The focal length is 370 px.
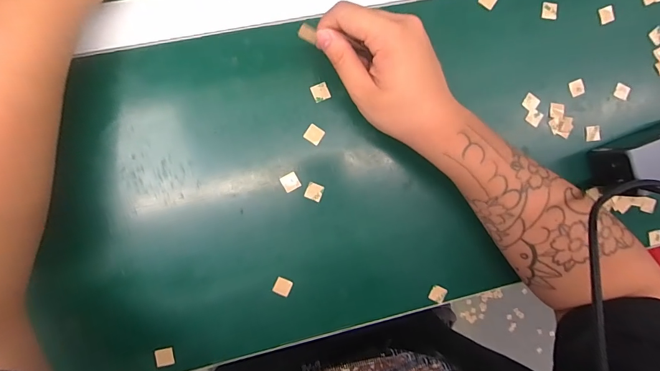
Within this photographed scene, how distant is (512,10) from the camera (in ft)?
1.181

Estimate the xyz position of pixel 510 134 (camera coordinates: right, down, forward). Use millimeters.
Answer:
(187, -53, 370)

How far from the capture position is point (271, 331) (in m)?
0.352

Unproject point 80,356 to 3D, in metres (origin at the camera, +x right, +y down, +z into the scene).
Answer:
(-0.230, 0.160, 0.352)

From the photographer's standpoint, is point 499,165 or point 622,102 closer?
point 499,165

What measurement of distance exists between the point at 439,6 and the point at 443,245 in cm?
23.9

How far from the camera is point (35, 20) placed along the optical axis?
0.279 m

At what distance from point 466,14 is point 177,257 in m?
0.364

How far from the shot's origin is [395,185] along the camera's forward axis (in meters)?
0.360

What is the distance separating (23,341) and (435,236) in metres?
0.338

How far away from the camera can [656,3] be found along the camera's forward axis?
37.1 centimetres

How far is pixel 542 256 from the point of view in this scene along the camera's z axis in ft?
0.996

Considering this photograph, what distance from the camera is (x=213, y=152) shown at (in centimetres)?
34.6

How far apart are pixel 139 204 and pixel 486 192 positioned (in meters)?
0.305

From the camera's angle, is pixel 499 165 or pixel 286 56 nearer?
pixel 499 165

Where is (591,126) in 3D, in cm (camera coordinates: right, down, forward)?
(27.5, -6.2, 37.1)

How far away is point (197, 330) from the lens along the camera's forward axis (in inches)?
13.70

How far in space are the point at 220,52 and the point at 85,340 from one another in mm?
291

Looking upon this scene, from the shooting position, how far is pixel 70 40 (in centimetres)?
30.2

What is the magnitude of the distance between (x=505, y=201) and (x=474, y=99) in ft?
0.430
